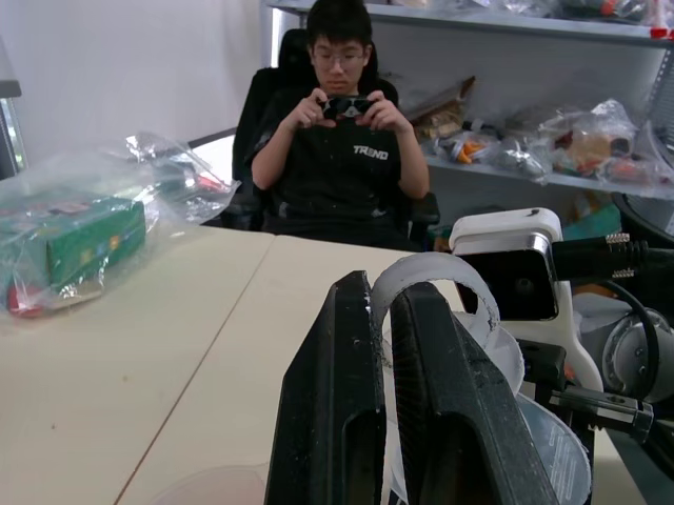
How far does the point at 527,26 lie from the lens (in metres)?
1.194

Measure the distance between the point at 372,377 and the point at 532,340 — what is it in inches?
5.99

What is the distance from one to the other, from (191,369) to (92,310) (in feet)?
0.516

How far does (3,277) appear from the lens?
16.45 inches

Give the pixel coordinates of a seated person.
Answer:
(339, 138)

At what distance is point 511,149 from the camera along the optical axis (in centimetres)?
141.6

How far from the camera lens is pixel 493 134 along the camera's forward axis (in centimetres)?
154.0

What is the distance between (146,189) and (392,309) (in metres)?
0.561

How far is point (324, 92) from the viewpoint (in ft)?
3.275

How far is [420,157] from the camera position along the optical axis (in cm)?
103.0

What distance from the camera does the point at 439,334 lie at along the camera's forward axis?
70 millimetres

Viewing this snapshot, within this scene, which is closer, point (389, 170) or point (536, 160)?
point (389, 170)

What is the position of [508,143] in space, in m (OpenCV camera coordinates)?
(0.598, -0.392, 1.449)

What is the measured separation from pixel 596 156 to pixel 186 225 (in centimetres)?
136.3

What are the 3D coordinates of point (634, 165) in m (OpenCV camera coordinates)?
(0.973, -0.294, 1.345)

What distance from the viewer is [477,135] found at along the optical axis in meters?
1.482

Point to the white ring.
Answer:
(432, 265)

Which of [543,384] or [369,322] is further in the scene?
[543,384]
